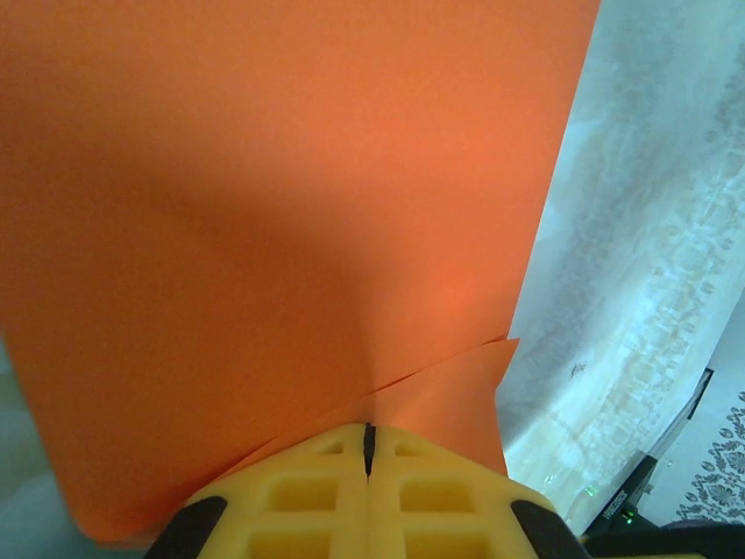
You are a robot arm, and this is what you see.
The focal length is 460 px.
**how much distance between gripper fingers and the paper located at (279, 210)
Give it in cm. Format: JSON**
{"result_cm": 5.4}

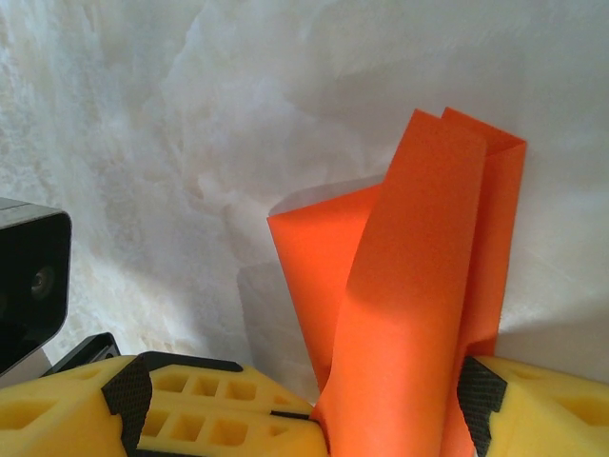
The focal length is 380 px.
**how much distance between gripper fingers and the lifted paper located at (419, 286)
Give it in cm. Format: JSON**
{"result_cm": 3.8}

